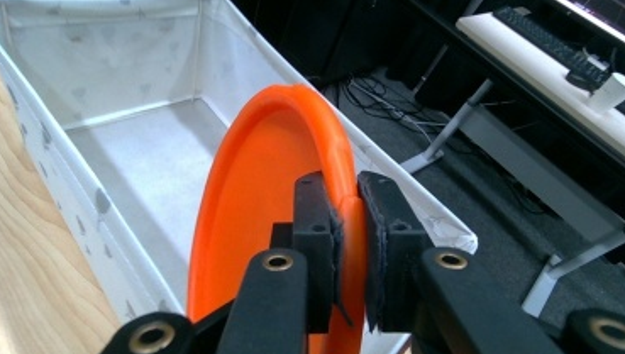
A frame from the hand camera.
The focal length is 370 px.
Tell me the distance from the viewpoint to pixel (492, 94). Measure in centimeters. From the lens, pixel (492, 94) is about 166cm away.
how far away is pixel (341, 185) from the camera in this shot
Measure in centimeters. Pixel (341, 185) is at a depth of 10cm.
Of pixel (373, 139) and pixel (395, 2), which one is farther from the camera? Measured from the camera, the farther of pixel (395, 2) and pixel (373, 139) is pixel (373, 139).
